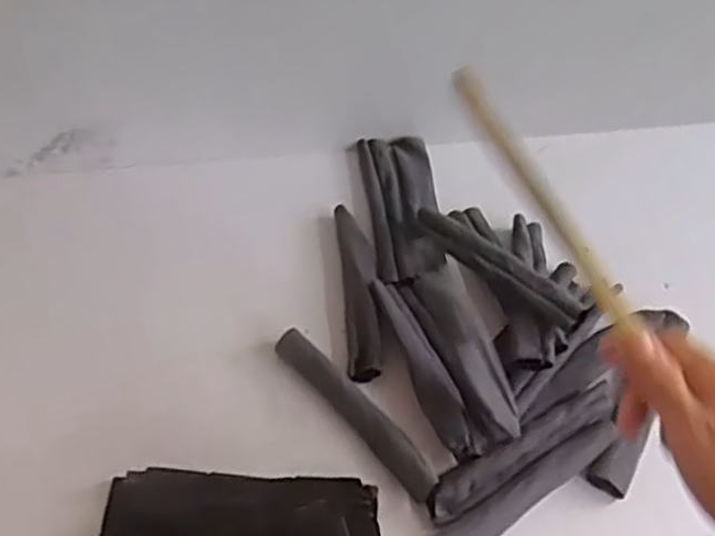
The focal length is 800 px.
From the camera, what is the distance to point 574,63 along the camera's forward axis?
1472 mm

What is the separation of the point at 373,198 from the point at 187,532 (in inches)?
15.20

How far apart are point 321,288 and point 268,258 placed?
22.4 centimetres

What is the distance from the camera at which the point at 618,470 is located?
25.82 inches

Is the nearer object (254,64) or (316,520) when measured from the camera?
(316,520)

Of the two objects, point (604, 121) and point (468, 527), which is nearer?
point (468, 527)

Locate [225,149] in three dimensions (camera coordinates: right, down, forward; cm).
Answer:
(-15.7, -14.1, 96.9)

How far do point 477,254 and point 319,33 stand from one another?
385 millimetres

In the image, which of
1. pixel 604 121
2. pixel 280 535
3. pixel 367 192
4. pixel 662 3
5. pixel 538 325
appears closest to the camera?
pixel 280 535

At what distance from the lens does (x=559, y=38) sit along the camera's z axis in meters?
1.459

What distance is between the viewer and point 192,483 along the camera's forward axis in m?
0.625

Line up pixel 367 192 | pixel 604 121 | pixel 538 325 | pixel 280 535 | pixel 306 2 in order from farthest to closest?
pixel 604 121, pixel 306 2, pixel 367 192, pixel 538 325, pixel 280 535

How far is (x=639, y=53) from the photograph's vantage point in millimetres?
1411

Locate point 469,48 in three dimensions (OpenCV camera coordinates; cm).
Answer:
(20.9, -41.0, 148.9)

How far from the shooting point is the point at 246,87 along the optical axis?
38.29 inches

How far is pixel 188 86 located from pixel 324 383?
43.7 centimetres

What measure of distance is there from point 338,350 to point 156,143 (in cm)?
37.2

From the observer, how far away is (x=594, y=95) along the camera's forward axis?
148.8 cm

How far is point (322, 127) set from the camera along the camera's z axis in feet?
3.273

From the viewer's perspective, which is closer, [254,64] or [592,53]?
[254,64]

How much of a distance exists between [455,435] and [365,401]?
0.081 m

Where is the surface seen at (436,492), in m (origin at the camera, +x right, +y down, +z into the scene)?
(0.064, 0.183, 0.651)

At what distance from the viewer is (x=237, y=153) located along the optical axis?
97.5 centimetres
